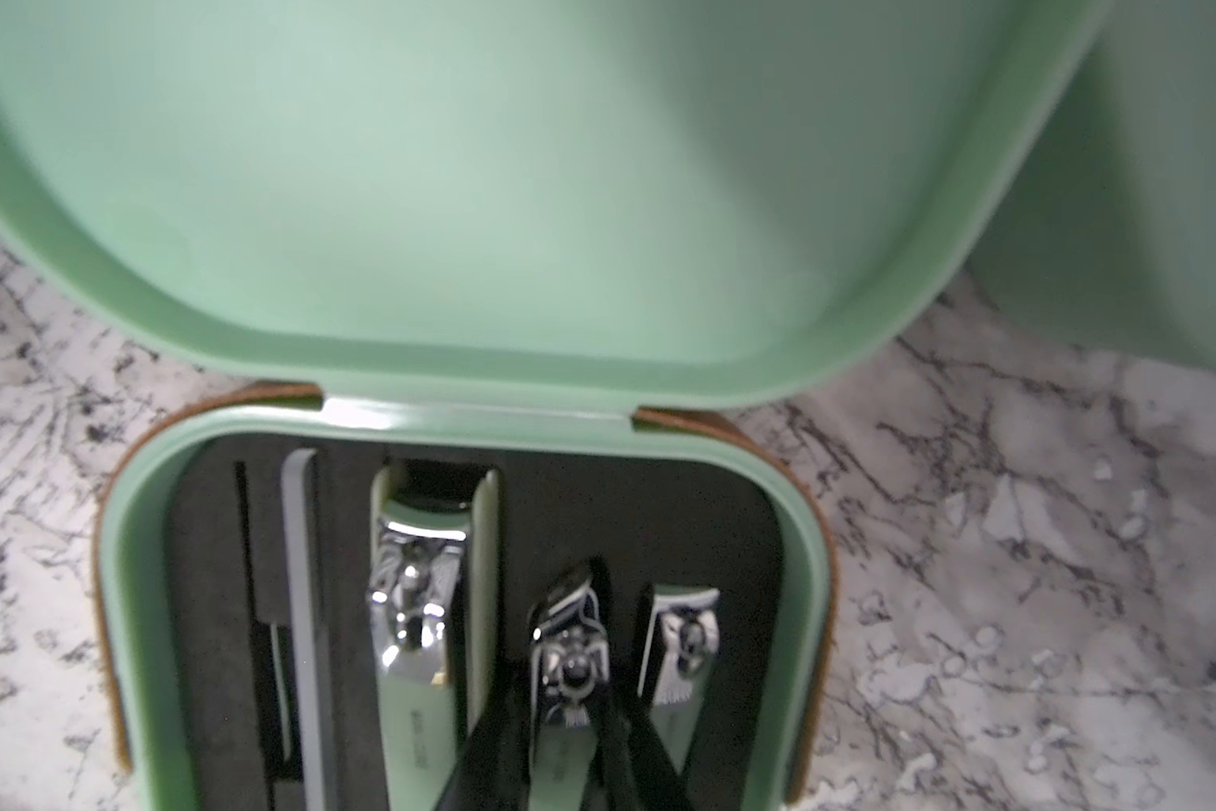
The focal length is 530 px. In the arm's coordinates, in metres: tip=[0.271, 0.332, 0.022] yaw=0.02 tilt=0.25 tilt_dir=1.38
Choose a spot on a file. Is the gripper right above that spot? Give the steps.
File: at (306, 648)
Spot straight below the gripper: (567, 669)
Gap right in the picture ≈ -0.044 m
Gap up in the picture ≈ 0.017 m
Picture right, in the arm's axes = (cos(yaw), sin(yaw)) = (cos(0.02), sin(0.02)) = (1.000, 0.020)
Picture up, in the arm's axes = (-sin(yaw), cos(yaw)) = (-0.020, 1.000)
Move = gap right × picture right + gap up × picture up = -0.044 × (1.000, 0.020) + 0.017 × (-0.020, 1.000) = (-0.044, 0.016) m
New position = tip + move = (0.271, 0.332) + (-0.044, 0.016) = (0.227, 0.348) m
Distance to move = √((-0.044)² + 0.016²) = 0.047 m
Lined up (within 0.02 m)? 0.047 ≥ 0.02, so no
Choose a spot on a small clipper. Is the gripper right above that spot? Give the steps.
Small clipper: at (680, 656)
Spot straight below the gripper: (567, 669)
Gap right in the picture ≈ 0.017 m
Gap up in the picture ≈ 0.016 m
Picture right, in the arm's axes = (cos(yaw), sin(yaw)) = (cos(0.02), sin(0.02)) = (1.000, 0.020)
Picture up, in the arm's axes = (-sin(yaw), cos(yaw)) = (-0.020, 1.000)
Move = gap right × picture right + gap up × picture up = 0.017 × (1.000, 0.020) + 0.016 × (-0.020, 1.000) = (0.017, 0.016) m
New position = tip + move = (0.271, 0.332) + (0.017, 0.016) = (0.288, 0.348) m
Distance to move = √(0.017² + 0.016²) = 0.023 m
Lined up (within 0.02 m)? 0.023 ≥ 0.02, so no
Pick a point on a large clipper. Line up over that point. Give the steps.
Large clipper: at (421, 648)
Spot straight below the gripper: (567, 669)
Gap right in the picture ≈ -0.024 m
Gap up in the picture ≈ 0.020 m
Picture right, in the arm's axes = (cos(yaw), sin(yaw)) = (cos(0.02), sin(0.02)) = (1.000, 0.020)
Picture up, in the arm's axes = (-sin(yaw), cos(yaw)) = (-0.020, 1.000)
Move = gap right × picture right + gap up × picture up = -0.024 × (1.000, 0.020) + 0.020 × (-0.020, 1.000) = (-0.024, 0.020) m
New position = tip + move = (0.271, 0.332) + (-0.024, 0.020) = (0.247, 0.352) m
Distance to move = √((-0.024)² + 0.020²) = 0.031 m
Lined up before moving (within 0.02 m)? 0.031 ≥ 0.02, so no
